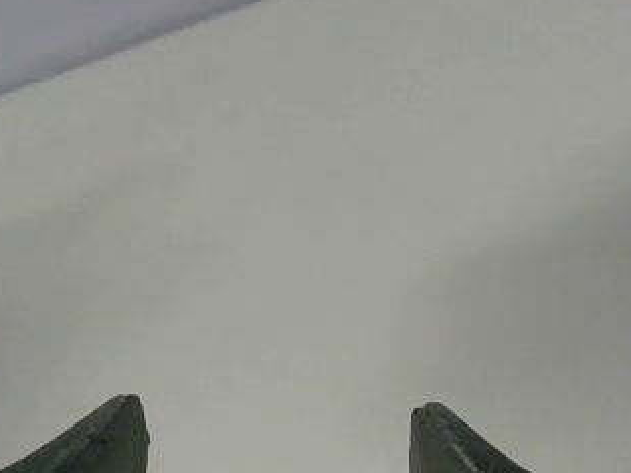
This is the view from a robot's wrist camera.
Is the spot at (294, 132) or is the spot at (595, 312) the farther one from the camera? The spot at (294, 132) is further away.
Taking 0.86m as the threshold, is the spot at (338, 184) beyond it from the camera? No
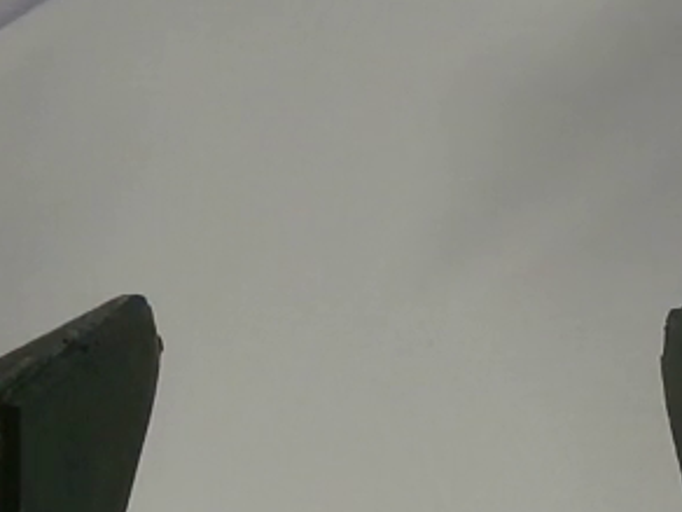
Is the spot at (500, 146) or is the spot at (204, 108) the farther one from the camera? The spot at (204, 108) is further away.
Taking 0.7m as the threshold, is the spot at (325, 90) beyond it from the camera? No
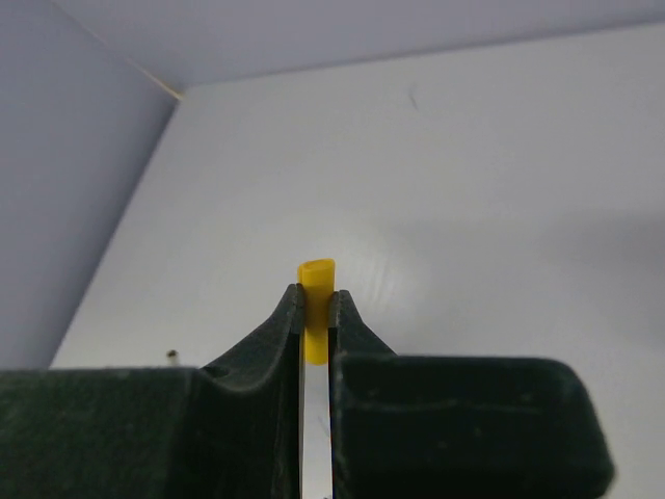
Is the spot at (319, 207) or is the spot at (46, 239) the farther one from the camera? The spot at (46, 239) is further away.
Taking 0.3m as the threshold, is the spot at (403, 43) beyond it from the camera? Yes
